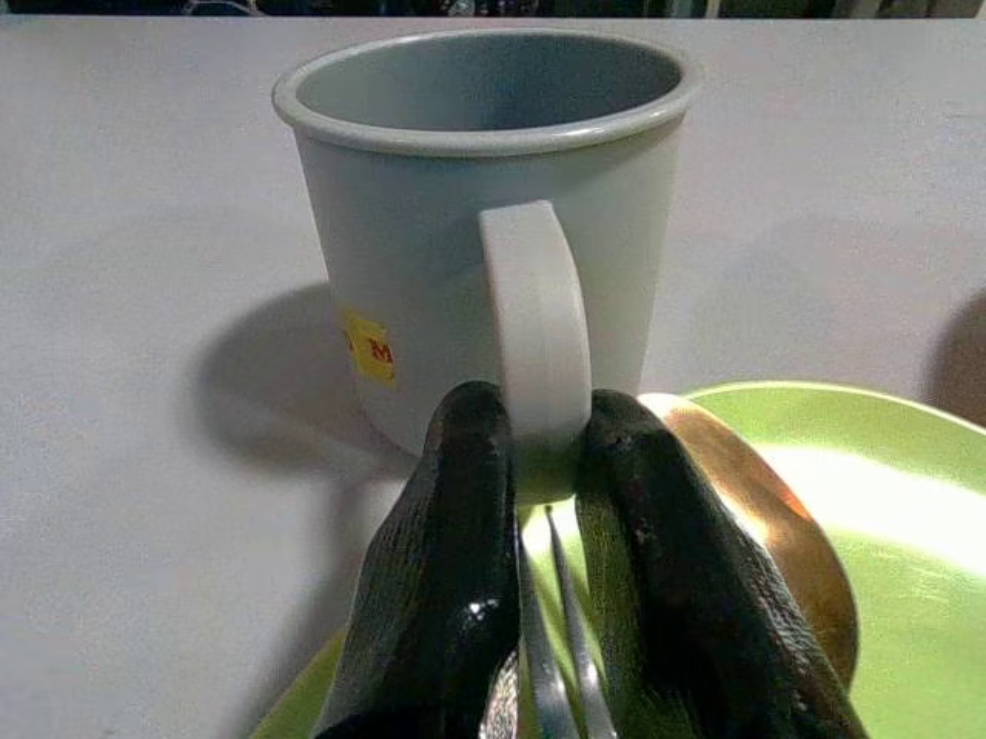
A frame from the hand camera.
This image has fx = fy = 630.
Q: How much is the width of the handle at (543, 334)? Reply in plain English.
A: roughly 1.2 centimetres
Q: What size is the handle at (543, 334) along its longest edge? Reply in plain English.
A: I'd put the handle at (543, 334) at 4.7 centimetres.
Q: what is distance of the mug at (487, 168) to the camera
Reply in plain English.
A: The camera is 10.0 centimetres from the mug at (487, 168).
